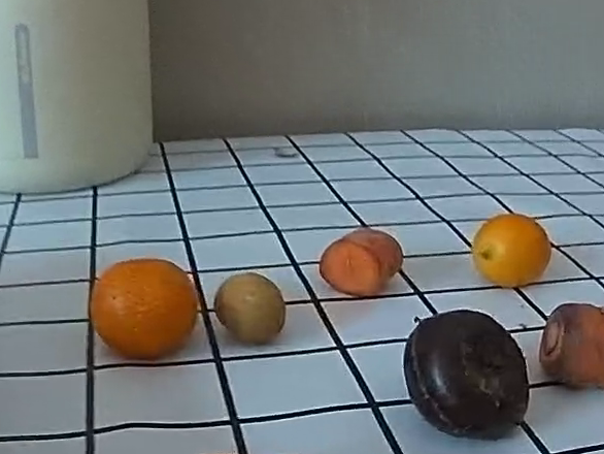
1. Sorting the image centre and the yellow-orange round fruit at (146, 302) by x descending, which comes first, the object or the centre?
the centre
2. If this photo were printed across a two-page spread, which page would the yellow-orange round fruit at (146, 302) be on, left or right?
left
